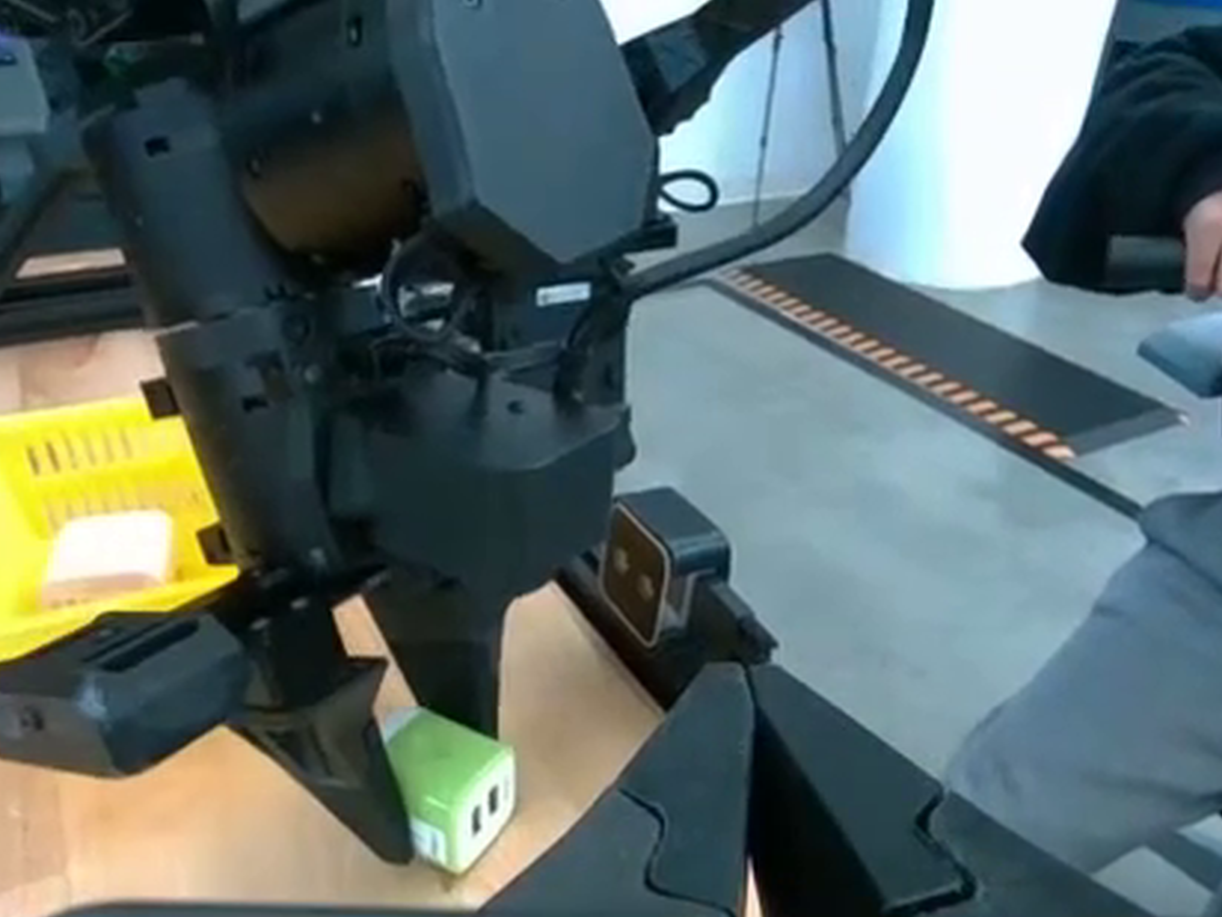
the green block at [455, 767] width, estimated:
3 cm
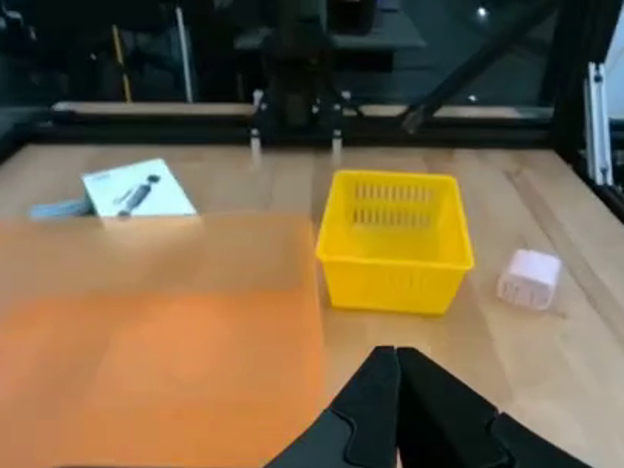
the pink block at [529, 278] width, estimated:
4 cm
